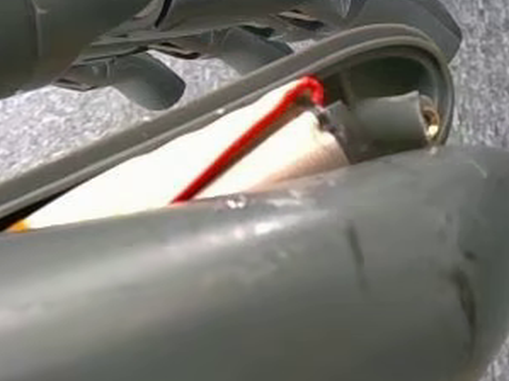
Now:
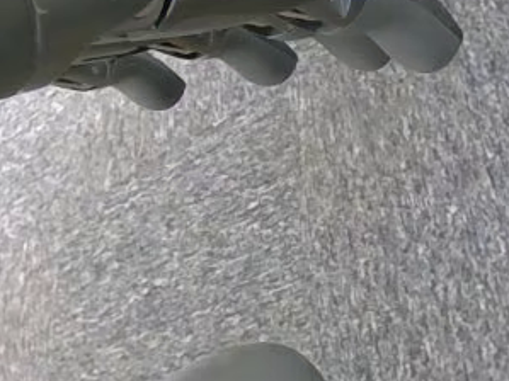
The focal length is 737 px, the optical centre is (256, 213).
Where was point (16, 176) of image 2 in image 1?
[54, 129]
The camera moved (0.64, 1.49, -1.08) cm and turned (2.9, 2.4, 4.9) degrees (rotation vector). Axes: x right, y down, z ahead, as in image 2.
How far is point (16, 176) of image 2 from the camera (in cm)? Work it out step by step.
Same point in image 1: (54, 129)
Lens distortion: small
Corrected for the turn = (54, 129) rotated by (-2.9, -2.4, -4.9) degrees = (16, 185)
Parallax in y = 185 − 176 = 9 px, too small to triangulate
Estimated depth ≈ 119.4 cm
